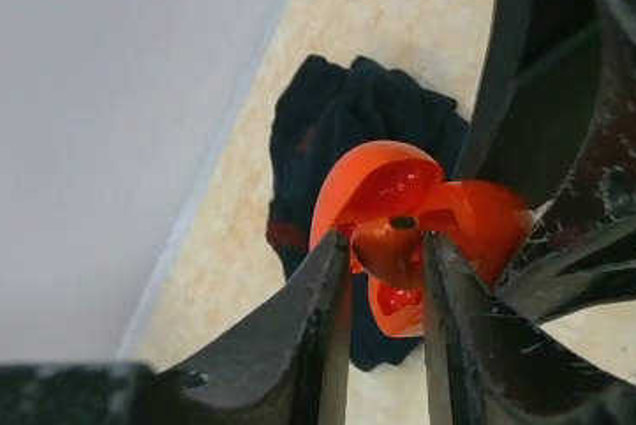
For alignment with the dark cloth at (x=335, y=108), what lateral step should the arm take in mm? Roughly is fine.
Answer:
left: 37
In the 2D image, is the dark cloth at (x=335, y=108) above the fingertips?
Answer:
yes
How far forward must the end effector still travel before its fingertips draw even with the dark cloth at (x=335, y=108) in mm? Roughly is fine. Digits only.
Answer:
245
